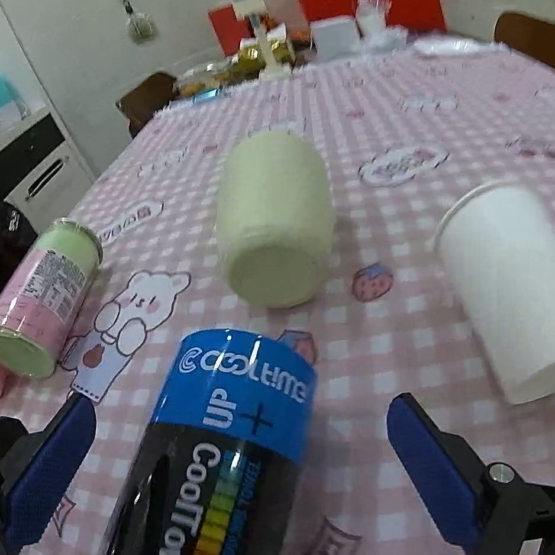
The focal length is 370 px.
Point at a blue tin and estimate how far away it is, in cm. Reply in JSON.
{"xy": [242, 385], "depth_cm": 12.4}
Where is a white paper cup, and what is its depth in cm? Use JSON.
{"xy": [515, 281], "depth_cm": 11.8}
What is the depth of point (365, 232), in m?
0.25
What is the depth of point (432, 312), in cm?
18.7
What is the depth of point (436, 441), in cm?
8.1
